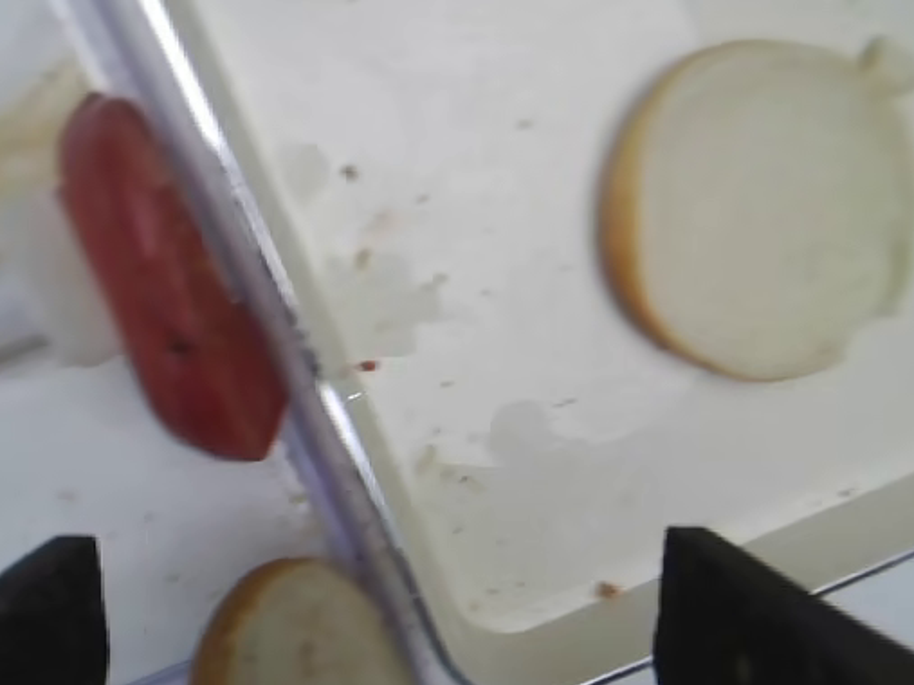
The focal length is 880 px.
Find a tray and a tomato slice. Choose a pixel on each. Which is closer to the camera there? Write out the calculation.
Tray: at (393, 157), depth: about 24.0 cm
Tomato slice: at (197, 343), depth: about 18.7 cm
Comparison: 18.7 < 24.0
Answer: tomato slice
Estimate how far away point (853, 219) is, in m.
0.245
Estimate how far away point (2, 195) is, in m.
0.231
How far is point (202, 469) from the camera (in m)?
0.255
